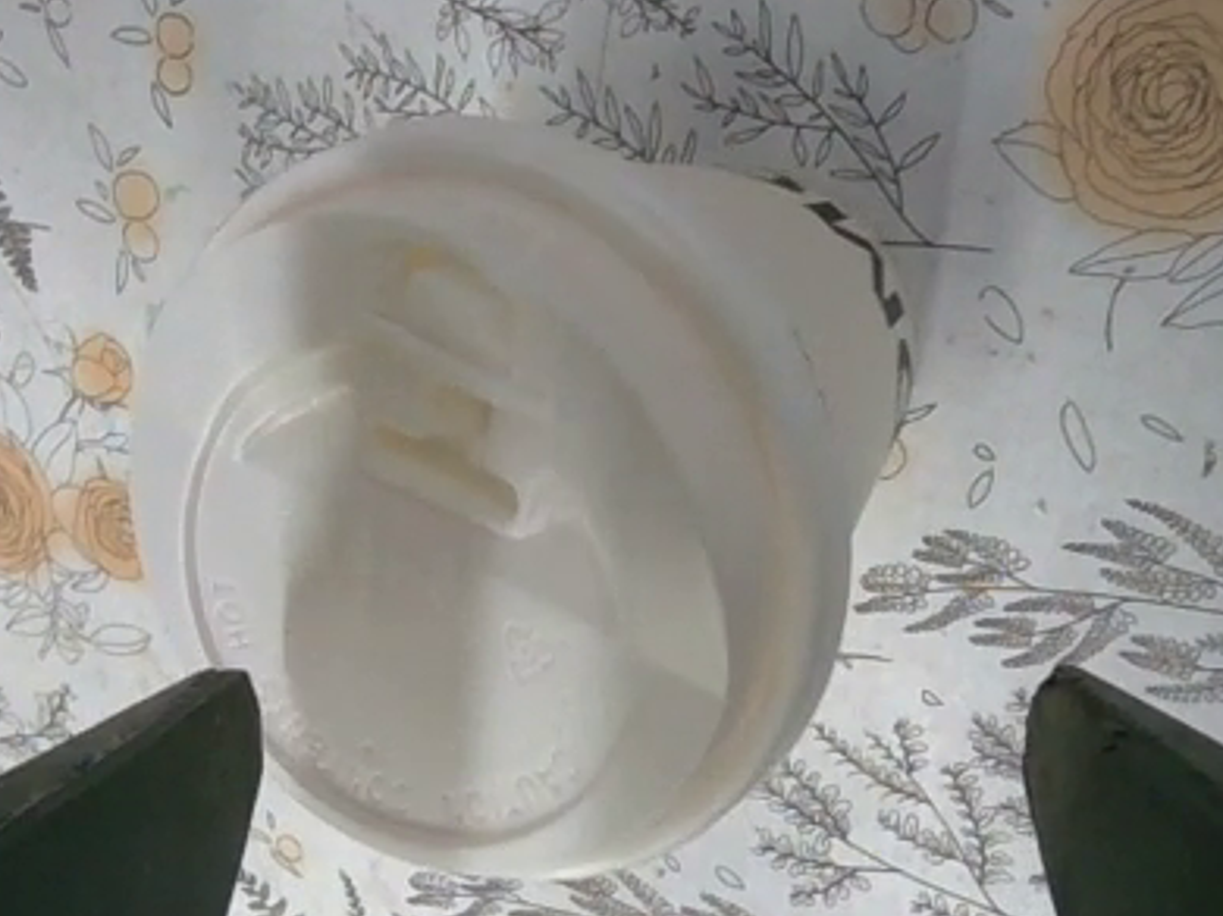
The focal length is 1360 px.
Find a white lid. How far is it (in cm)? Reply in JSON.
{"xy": [459, 475], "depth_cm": 14.2}
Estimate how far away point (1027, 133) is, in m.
0.223
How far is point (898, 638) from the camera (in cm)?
25.9
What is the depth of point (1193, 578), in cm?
23.4
